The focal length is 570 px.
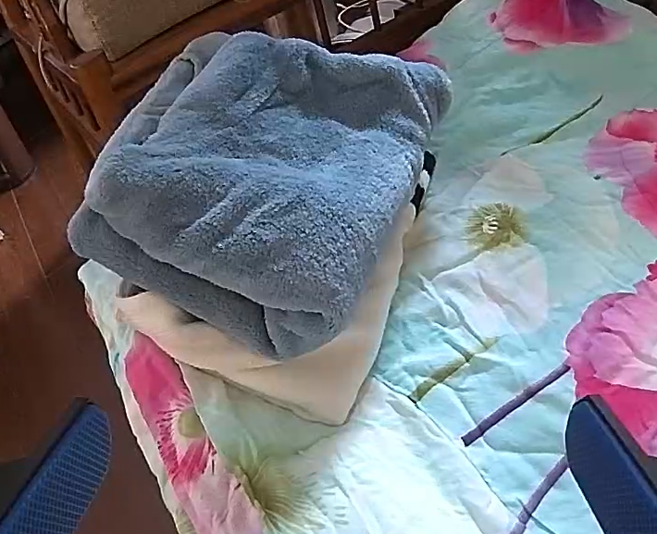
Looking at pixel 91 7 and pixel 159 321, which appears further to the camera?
pixel 91 7

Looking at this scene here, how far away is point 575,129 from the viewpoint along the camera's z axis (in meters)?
0.493

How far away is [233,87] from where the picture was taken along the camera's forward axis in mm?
344

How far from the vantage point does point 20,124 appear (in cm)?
144.5

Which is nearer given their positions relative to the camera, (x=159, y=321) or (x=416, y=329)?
(x=159, y=321)

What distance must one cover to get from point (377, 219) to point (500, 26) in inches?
14.96

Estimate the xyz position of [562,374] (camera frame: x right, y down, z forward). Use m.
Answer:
(0.151, 0.071, 0.346)

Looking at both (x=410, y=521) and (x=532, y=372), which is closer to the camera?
(x=410, y=521)

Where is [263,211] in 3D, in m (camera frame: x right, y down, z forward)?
(-0.034, -0.029, 0.299)

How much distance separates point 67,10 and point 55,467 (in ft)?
1.796

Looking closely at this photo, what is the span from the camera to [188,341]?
339mm

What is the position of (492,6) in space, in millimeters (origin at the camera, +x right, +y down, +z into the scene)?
(188, -297, 589)

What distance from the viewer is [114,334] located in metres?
0.409

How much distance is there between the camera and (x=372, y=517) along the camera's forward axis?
0.931ft

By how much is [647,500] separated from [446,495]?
0.770 feet

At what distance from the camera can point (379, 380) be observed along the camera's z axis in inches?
14.53

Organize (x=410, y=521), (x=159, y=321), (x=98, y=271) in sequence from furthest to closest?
(x=98, y=271), (x=159, y=321), (x=410, y=521)

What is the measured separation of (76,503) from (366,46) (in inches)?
25.79

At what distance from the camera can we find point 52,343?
863 millimetres

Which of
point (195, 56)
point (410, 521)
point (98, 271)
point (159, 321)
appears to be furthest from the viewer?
point (98, 271)

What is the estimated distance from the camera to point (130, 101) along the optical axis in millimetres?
510

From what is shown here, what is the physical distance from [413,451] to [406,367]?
0.063 meters

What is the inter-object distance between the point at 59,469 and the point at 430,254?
0.355m
